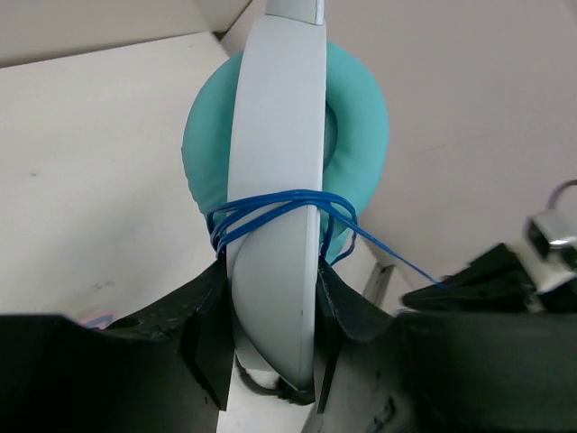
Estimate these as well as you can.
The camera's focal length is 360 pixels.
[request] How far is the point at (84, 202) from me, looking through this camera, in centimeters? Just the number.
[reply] 48.2
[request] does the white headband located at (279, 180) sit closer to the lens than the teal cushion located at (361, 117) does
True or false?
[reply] True
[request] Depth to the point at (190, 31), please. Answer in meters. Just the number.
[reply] 0.758
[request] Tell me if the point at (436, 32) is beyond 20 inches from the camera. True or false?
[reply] True
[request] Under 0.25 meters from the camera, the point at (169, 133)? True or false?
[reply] False
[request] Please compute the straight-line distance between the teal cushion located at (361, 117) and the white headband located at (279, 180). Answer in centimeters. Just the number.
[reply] 4.5
